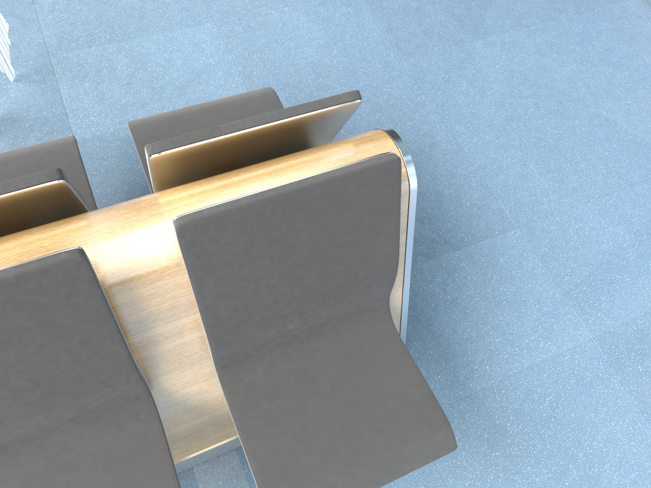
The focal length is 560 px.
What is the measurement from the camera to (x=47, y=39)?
247 centimetres

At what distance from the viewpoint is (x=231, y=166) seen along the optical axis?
4.72ft

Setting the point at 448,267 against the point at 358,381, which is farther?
the point at 448,267

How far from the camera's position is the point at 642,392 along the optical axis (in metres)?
1.94

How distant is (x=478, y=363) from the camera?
1930mm

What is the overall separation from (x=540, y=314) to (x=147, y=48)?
1986mm

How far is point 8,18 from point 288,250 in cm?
212

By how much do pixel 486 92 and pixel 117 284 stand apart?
1995 millimetres

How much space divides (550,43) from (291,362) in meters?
2.21

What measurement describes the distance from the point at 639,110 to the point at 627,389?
1381 mm

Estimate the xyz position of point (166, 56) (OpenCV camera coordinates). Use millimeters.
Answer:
(-701, -830, 2492)

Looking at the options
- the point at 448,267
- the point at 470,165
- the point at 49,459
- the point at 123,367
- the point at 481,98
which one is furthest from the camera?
the point at 481,98

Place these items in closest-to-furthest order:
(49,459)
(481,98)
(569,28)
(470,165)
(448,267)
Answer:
(49,459), (448,267), (470,165), (481,98), (569,28)

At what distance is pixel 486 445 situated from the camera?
180 cm

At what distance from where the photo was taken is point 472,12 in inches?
112

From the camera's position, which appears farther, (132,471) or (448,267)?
(448,267)

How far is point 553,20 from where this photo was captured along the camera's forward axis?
288cm

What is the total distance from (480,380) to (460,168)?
2.94 ft

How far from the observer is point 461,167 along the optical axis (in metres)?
2.35

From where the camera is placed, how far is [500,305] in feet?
6.72

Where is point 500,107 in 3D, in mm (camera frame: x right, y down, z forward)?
(786, -617, 2540)

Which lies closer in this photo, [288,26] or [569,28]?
[288,26]

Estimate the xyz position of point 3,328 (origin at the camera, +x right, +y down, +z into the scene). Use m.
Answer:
(-0.59, 0.15, 1.03)
